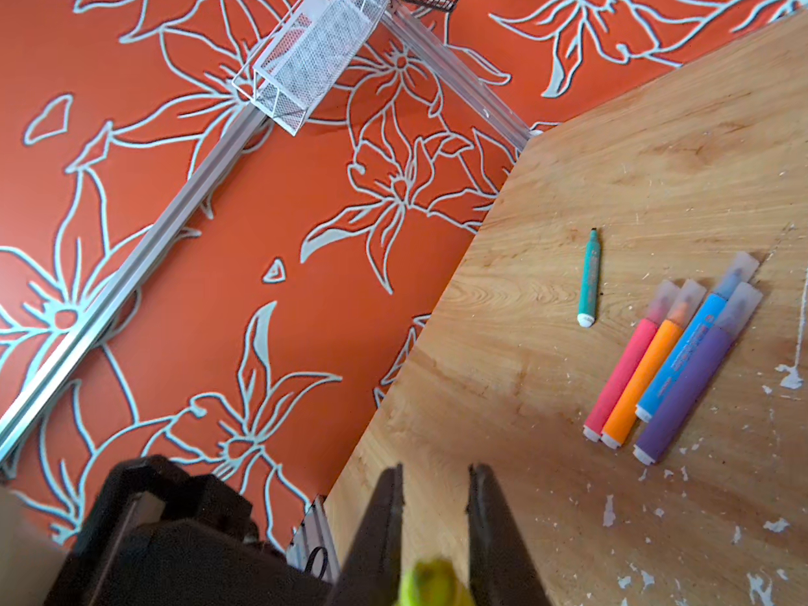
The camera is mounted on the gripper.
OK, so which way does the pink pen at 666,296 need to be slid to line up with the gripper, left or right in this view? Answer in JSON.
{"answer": "left"}
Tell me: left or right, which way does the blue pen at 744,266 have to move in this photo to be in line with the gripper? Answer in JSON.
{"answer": "left"}
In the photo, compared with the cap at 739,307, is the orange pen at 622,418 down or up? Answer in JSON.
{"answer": "down"}
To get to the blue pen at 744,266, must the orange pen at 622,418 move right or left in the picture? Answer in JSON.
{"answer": "right"}
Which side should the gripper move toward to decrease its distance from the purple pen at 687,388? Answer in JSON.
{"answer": "right"}
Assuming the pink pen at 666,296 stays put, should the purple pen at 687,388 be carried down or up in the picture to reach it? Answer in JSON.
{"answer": "up"}
